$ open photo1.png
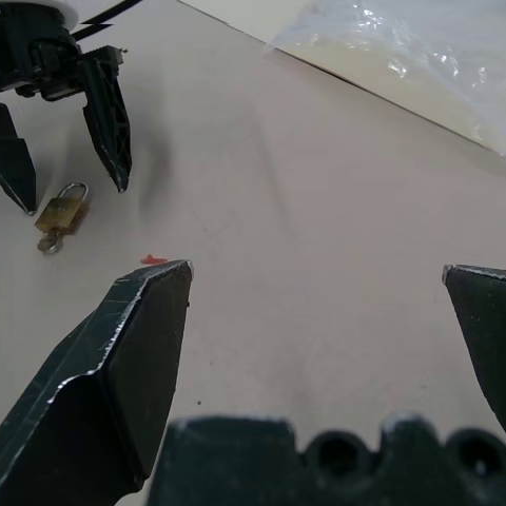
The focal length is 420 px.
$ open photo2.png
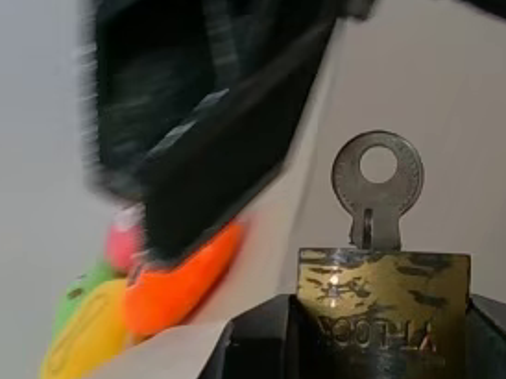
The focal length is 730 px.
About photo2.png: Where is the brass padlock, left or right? right
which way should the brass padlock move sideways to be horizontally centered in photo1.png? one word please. right
